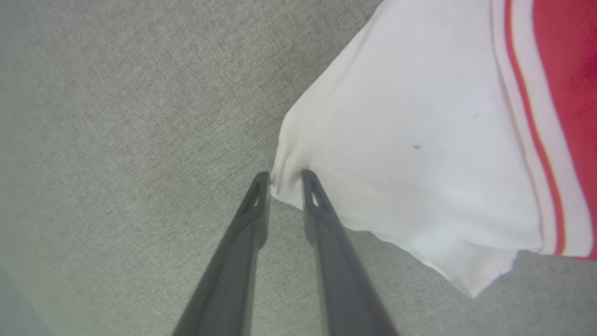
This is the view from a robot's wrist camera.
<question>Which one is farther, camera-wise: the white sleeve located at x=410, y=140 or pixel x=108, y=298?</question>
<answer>Between the white sleeve located at x=410, y=140 and pixel x=108, y=298, the object deeper in the scene is pixel x=108, y=298.</answer>
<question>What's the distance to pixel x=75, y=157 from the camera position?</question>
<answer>The range from the camera to pixel x=75, y=157 is 5.9in.</answer>
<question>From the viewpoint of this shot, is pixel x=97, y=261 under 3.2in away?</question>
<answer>no</answer>
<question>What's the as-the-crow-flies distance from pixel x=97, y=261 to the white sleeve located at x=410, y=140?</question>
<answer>Between pixel x=97, y=261 and the white sleeve located at x=410, y=140, the distance is 8.9in.</answer>
